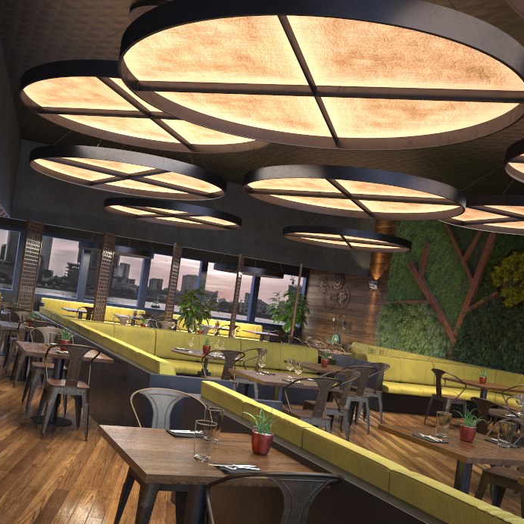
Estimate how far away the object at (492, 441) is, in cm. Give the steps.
Opposite edges: (485, 440), (523, 439)
Actual size: about 27.6 cm
Size in pixels = sqrt((523 - 485)^2 + (440 - 439)^2) = 38 px
Focal length: about 670 px
Depth = focal length * actual size / size in pixels = 670 * 27.6 / 38 = 486.6 cm
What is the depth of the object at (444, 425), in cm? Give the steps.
Opposite edges: (444, 411), (439, 438)
Actual size: about 19.3 cm
Size in pixels = sqrt((444 - 439)^2 + (438 - 411)^2) = 27 px
Depth = focal length * actual size / size in pixels = 670 * 19.3 / 27 = 478.9 cm
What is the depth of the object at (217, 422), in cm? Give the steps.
Opposite edges: (218, 407), (214, 443)
Actual size: about 19.4 cm
Size in pixels = sqrt((218 - 214)^2 + (443 - 407)^2) = 36 px
Depth = focal length * actual size / size in pixels = 670 * 19.4 / 36 = 361.1 cm
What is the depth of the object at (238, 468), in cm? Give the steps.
Opposite edges: (217, 468), (260, 469)
Actual size: about 19.5 cm
Size in pixels = sqrt((260 - 217)^2 + (469 - 468)^2) = 43 px
Depth = focal length * actual size / size in pixels = 670 * 19.5 / 43 = 303.8 cm
